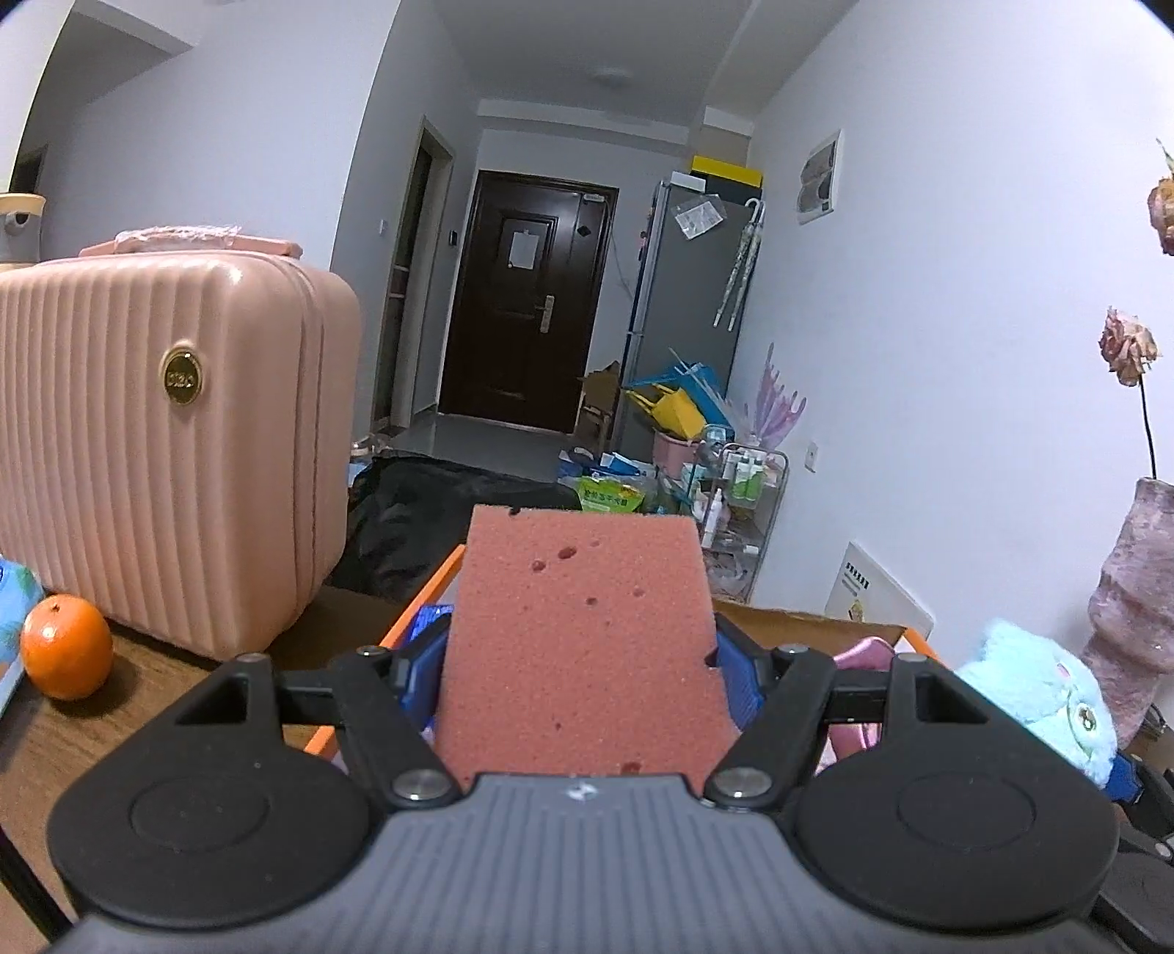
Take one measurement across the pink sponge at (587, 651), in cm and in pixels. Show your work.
True size ≈ 6.3 cm
Endpoints: (447, 644), (707, 657)
Size in pixels = √((707 - 447)² + (657 - 644)²) = 260 px
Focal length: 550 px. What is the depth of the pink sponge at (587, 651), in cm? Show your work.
Distance from the camera = focal length · true size / size in pixels = 550 · 6.3 / 260 = 13.3 cm
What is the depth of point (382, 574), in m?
1.008
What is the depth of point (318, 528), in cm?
30.9
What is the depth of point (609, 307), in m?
4.314
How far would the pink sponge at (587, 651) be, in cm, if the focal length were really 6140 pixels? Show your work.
Distance from the camera = focal length · true size / size in pixels = 6140 · 6.3 / 260 = 148.8 cm
